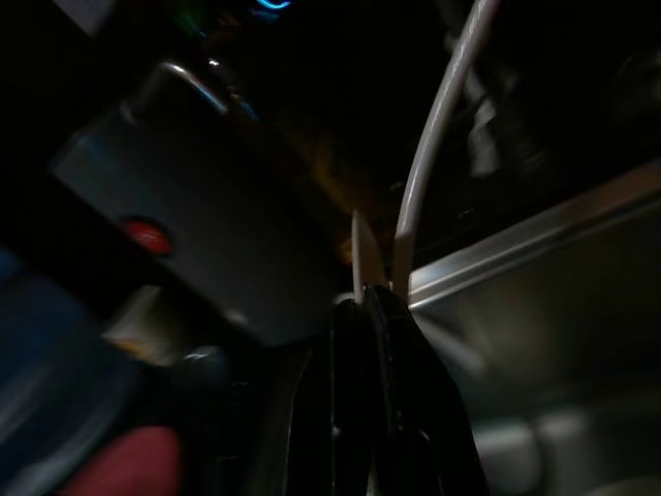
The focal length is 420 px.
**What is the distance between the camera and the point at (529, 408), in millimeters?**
371 mm, roughly.

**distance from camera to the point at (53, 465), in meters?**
The depth is 0.455 m.

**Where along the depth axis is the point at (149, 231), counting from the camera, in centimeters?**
32.1 cm.

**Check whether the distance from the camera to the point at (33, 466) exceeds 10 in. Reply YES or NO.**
YES

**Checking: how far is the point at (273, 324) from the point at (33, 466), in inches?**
Estimated: 13.3 in.

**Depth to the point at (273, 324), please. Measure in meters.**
About 0.382 m.

